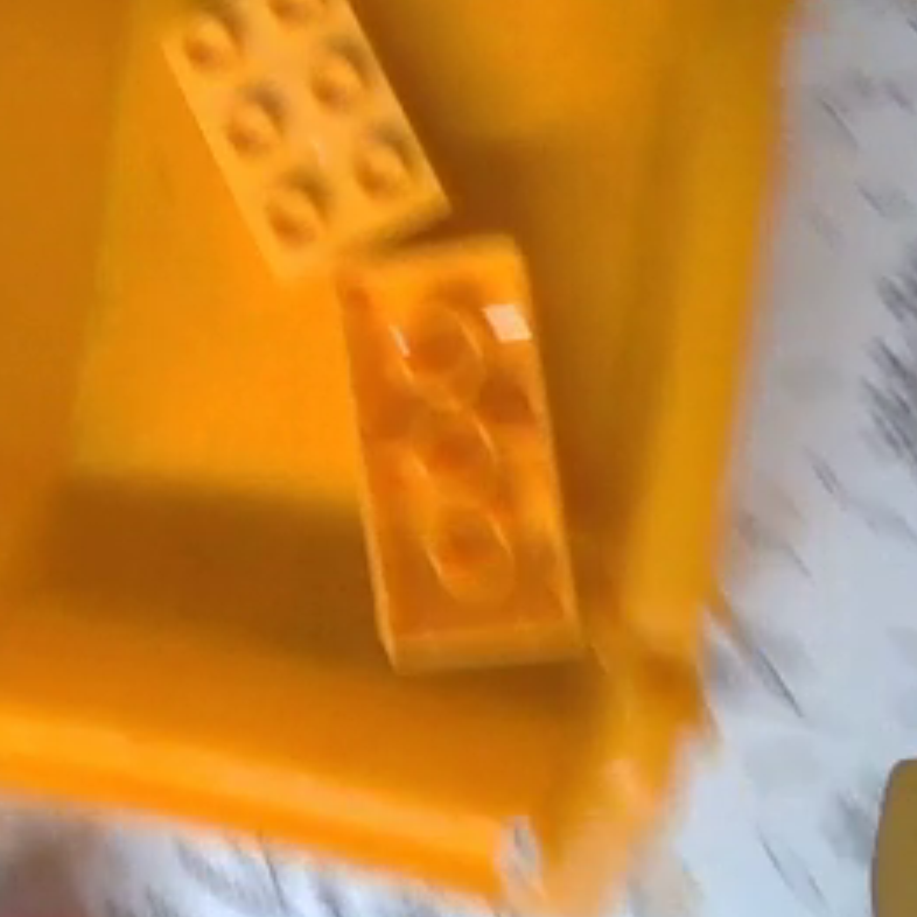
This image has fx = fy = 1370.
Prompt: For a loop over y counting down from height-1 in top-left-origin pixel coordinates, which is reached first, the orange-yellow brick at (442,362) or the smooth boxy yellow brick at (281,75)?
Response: the orange-yellow brick

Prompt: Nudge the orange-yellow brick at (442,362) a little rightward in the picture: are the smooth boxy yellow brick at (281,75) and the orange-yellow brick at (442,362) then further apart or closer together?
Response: further apart

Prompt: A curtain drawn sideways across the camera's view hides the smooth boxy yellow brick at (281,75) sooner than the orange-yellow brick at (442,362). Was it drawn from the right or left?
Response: left

